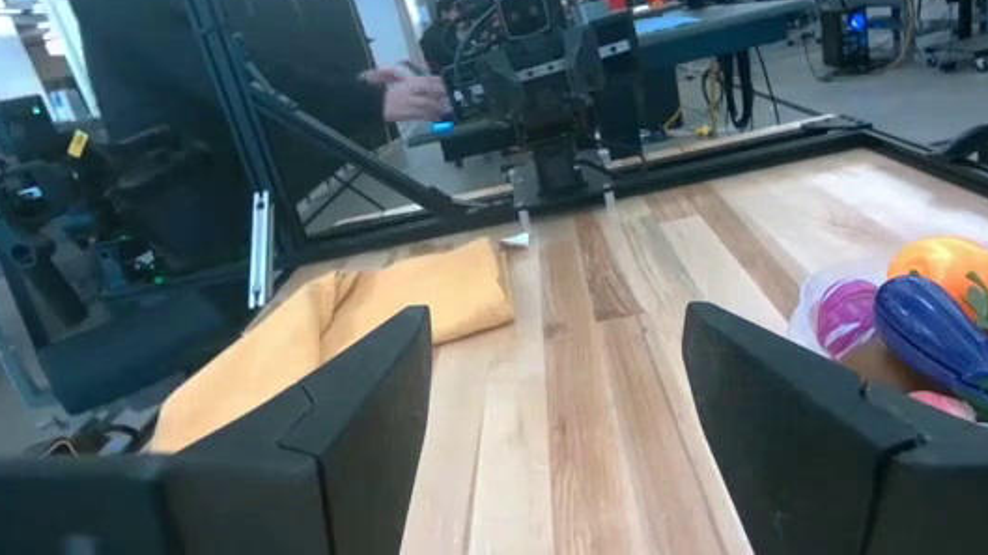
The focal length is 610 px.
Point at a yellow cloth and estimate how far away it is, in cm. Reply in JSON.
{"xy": [454, 281], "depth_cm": 59.0}
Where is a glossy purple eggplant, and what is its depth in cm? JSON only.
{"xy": [936, 341], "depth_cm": 26.1}
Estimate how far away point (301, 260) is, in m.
0.801
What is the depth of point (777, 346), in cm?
8.5
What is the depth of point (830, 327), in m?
0.340
